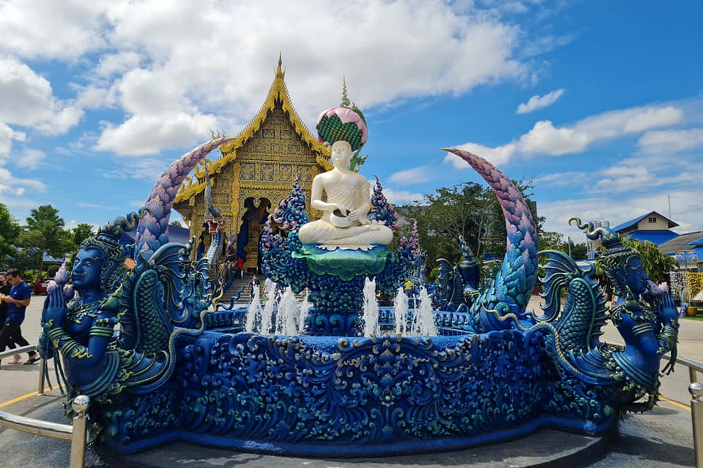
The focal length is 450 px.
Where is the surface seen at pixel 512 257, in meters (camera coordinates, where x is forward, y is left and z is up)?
(5.37, -1.91, -0.28)

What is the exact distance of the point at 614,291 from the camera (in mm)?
4359

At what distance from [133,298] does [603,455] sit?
4251 mm

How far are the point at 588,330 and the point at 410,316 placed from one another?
9.63ft

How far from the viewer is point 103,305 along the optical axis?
3.57m

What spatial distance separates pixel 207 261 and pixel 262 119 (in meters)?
19.0

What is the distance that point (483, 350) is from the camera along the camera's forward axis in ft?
13.1

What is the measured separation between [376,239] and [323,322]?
4.12 feet

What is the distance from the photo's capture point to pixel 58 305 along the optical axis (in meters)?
3.46

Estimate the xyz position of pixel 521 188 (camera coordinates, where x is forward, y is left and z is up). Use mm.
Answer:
(30484, -11430, 3049)

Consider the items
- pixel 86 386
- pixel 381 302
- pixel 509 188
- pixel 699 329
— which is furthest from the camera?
pixel 699 329

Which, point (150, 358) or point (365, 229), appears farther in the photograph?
point (365, 229)

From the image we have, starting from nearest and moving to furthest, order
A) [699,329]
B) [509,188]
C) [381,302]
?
[509,188] → [381,302] → [699,329]

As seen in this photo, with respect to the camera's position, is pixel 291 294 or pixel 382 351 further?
pixel 291 294

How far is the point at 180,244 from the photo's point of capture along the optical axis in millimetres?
4574

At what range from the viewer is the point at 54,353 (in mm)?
3525

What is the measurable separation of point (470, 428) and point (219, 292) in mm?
5322

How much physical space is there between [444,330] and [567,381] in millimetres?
2123

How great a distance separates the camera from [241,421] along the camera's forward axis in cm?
376

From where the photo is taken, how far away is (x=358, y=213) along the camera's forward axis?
238 inches

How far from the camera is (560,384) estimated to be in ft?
14.3

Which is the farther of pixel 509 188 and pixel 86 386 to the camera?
pixel 509 188

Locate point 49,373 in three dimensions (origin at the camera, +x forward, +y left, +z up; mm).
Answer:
(7082, 4712, -2180)
